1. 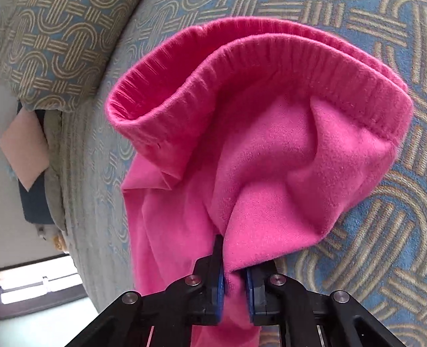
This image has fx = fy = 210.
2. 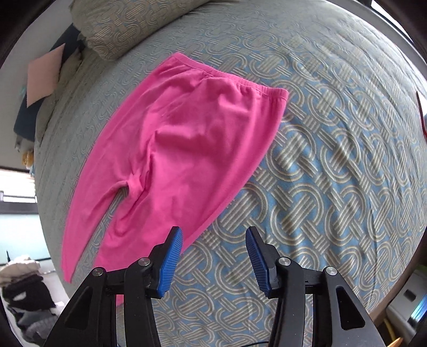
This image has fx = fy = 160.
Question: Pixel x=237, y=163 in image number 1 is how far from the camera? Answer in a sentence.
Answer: Pixel x=237, y=163 in image number 1 has a depth from the camera of 91 mm.

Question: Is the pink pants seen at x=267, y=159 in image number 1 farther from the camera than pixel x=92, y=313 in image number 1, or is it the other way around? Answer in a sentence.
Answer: Comparing pixel x=92, y=313 in image number 1 and the pink pants seen at x=267, y=159 in image number 1, the more distant object is pixel x=92, y=313 in image number 1.

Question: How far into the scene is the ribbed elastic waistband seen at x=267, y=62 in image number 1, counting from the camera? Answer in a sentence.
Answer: The camera sees the ribbed elastic waistband seen at x=267, y=62 in image number 1 at a depth of 80 mm.

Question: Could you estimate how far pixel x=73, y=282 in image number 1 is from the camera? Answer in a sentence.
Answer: The distance between the lens and pixel x=73, y=282 in image number 1 is 1840 mm.

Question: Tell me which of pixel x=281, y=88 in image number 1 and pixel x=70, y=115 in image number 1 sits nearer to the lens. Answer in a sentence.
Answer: Of pixel x=70, y=115 in image number 1 and pixel x=281, y=88 in image number 1, the one nearer the lens is pixel x=281, y=88 in image number 1.

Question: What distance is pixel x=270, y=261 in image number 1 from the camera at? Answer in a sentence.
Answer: From the lens, pixel x=270, y=261 in image number 1 is about 80 mm away.

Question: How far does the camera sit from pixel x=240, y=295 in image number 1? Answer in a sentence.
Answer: The distance from the camera to pixel x=240, y=295 in image number 1 is 76 mm.

